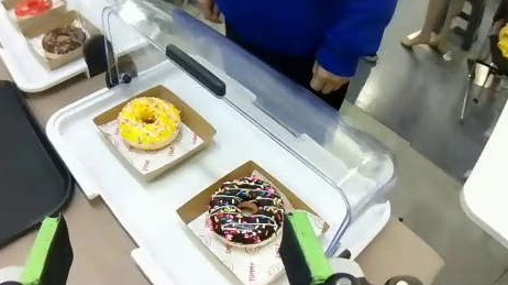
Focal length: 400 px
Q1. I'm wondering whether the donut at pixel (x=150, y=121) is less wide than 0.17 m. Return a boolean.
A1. True

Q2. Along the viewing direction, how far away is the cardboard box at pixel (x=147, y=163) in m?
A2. 0.556 m.

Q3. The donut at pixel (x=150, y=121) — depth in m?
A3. 0.603 m.

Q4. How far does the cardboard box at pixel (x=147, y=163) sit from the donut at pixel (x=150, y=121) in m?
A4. 0.074 m.

